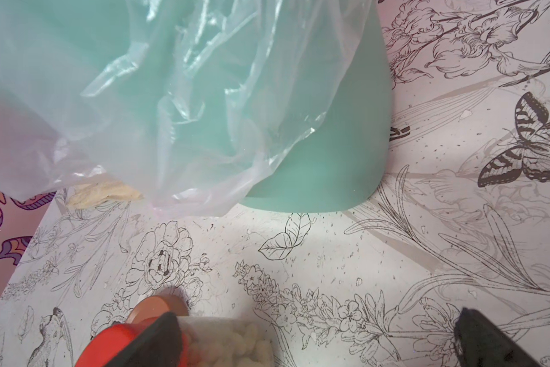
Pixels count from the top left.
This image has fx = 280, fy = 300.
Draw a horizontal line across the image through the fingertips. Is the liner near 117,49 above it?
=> Yes.
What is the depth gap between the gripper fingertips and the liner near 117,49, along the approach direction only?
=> It's 26 mm.
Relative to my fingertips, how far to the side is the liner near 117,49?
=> I'd say 59 mm left.
